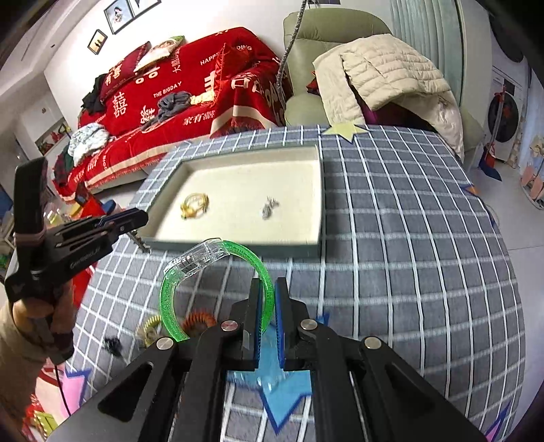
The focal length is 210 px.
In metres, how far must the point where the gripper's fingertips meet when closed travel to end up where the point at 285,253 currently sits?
0.116

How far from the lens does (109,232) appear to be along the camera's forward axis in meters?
0.153

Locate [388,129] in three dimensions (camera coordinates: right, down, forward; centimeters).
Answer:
(29.4, -24.6, 39.5)

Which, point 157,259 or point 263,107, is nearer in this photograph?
point 157,259

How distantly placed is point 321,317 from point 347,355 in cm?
15.0

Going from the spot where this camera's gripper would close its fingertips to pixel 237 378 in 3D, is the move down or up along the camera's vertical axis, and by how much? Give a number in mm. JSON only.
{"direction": "down", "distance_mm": 116}

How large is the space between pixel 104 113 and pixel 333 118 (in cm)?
233.1

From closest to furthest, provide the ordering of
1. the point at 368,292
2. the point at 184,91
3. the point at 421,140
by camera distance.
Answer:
the point at 368,292, the point at 421,140, the point at 184,91

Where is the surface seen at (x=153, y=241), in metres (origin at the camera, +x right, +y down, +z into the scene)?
(-0.171, 0.014, 0.285)

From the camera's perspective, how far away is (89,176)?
1.370 m

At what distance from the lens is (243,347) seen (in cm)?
6.7

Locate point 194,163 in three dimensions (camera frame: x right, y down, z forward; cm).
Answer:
(-15.5, -14.9, 41.9)

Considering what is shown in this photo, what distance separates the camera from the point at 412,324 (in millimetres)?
168

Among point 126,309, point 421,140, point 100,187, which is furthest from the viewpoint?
point 100,187

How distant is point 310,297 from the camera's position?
21.8 centimetres

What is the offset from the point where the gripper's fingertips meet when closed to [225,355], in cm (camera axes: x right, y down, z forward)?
(-1.5, 0.7, -6.5)

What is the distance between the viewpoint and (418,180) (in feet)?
0.931

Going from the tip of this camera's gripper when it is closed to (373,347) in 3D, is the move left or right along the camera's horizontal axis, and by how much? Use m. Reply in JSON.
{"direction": "right", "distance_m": 0.037}

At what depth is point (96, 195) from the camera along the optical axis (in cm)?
172.5

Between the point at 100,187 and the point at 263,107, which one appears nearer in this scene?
the point at 263,107

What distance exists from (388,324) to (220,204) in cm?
29.9

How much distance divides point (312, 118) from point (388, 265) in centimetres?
59.2

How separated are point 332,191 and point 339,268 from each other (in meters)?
0.130

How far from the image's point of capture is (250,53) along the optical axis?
1045 millimetres

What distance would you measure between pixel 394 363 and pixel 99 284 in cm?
44.4

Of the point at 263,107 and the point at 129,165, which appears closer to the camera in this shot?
the point at 263,107
